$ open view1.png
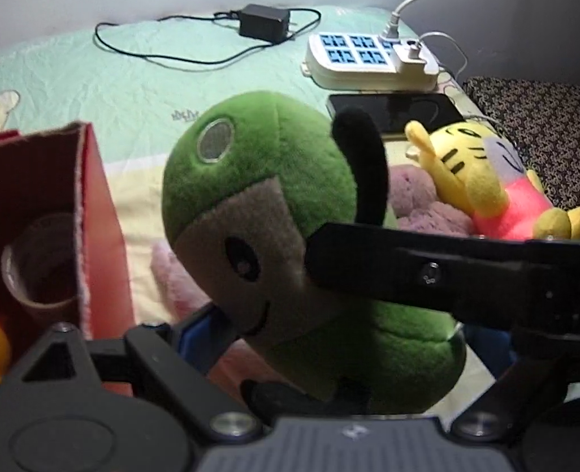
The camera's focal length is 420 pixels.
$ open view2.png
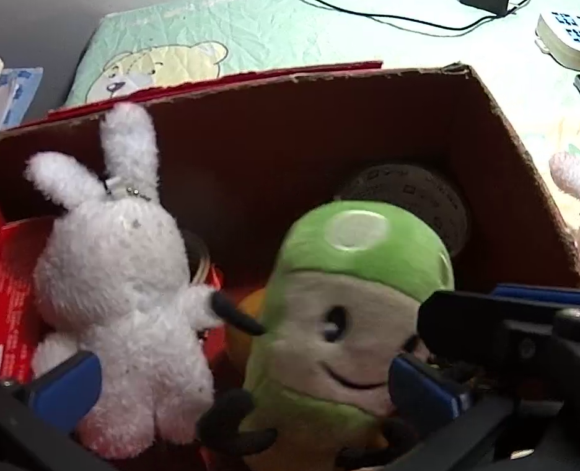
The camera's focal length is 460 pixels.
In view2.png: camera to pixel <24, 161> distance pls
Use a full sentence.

Looking through the camera, pixel <24, 161> is about 231 mm away.

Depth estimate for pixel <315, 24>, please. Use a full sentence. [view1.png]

The z-distance from the camera to pixel <315, 24> is 585 mm.

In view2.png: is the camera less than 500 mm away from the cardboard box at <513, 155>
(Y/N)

Y

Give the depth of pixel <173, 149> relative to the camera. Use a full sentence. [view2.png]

From the lens, pixel <173, 149> is about 251 mm away.

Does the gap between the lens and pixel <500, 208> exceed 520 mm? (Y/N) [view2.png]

N

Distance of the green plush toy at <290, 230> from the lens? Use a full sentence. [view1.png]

The picture puts the green plush toy at <290, 230> at a depth of 111 mm.

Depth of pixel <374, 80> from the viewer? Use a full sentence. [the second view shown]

The z-distance from the camera to pixel <374, 80> is 235 mm.

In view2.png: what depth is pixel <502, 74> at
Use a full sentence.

Seen from the camera, pixel <502, 74> lies at a depth of 437 mm.

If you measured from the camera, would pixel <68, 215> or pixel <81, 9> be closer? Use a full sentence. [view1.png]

In the comparison between pixel <68, 215> and pixel <81, 9>, the closer to the camera is pixel <68, 215>.

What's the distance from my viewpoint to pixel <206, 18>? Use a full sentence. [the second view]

Pixel <206, 18> appears at a camera distance of 522 mm.

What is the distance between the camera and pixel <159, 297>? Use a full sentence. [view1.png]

The camera sees pixel <159, 297> at a depth of 315 mm.

